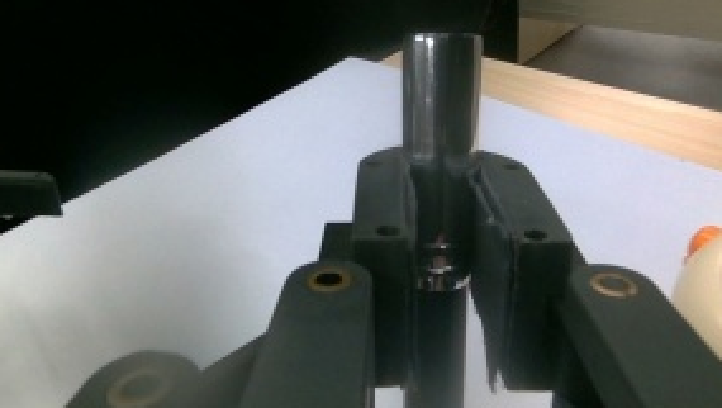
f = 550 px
> How far does the shiny handle at pixel [442, 100] lie from the point of view of this shot (cm)?
7.9
> Pick the nearer of the spot at pixel [350, 259] and the spot at pixel [158, 325].
spot at pixel [350, 259]
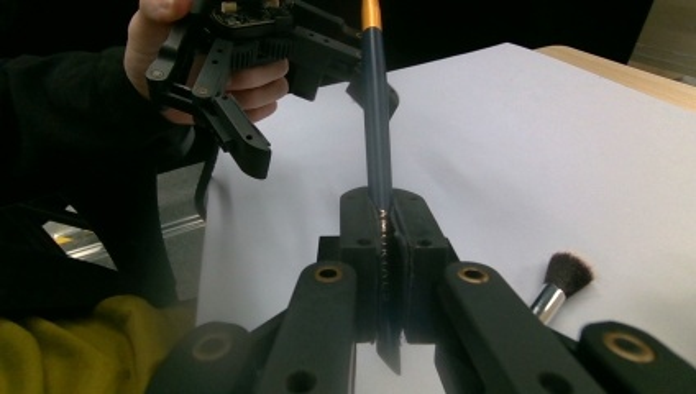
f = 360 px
> How far does the spot at pixel [483, 207] lie from the point of view of this shot (cm)?
29.8
> Pick the nearer of the spot at pixel [265, 273] and the thin dark brush at pixel [376, 123].
thin dark brush at pixel [376, 123]
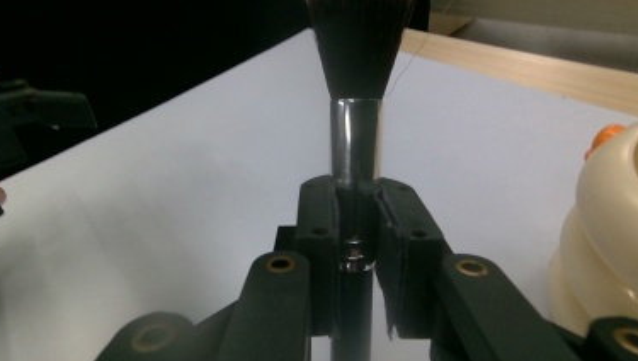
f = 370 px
> How far does the dark bristles at pixel [361, 29] lie from the point of view of this shot (cm)?
7.4
> Pick the nearer of the spot at pixel [621, 4] and the spot at pixel [581, 45].
spot at pixel [621, 4]
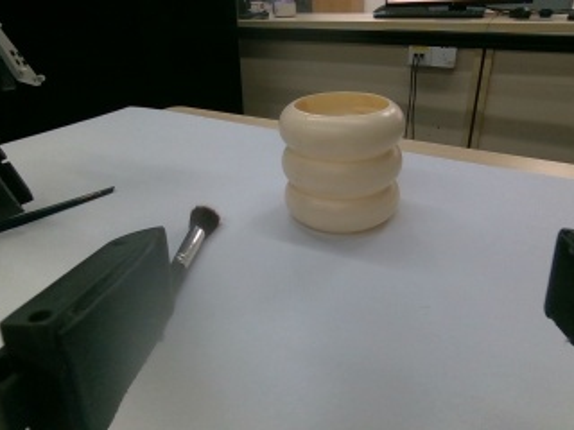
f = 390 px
> How far does the cream ringed pot at pixel [341, 163] lie from the point of view of this shot (cm)?
29.2
> Pick the nearer of the spot at pixel [248, 131] and the makeup brush at pixel [192, 235].
makeup brush at pixel [192, 235]
